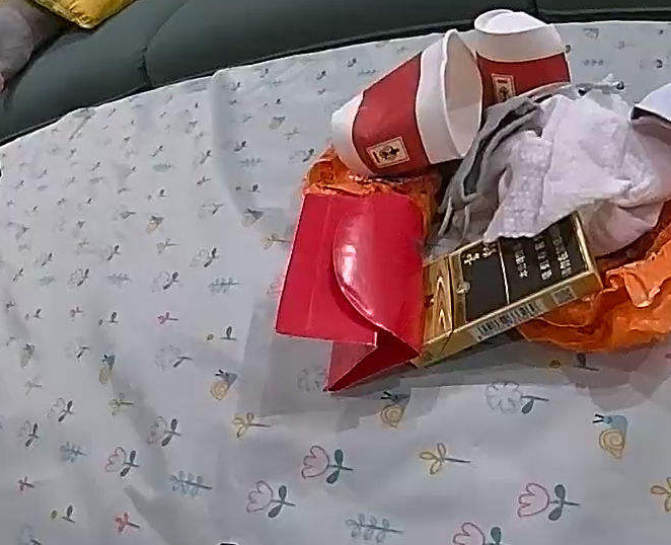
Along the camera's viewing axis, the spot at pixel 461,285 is 289 mm out.
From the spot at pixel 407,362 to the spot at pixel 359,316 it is 36 mm.
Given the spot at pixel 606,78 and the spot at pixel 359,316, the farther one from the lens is the spot at pixel 606,78.
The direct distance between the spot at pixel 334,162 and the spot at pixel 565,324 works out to 208 mm.
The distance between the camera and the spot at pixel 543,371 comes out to 261 mm.
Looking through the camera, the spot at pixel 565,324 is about 255 mm away.
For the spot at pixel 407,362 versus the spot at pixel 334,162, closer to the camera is the spot at pixel 407,362.
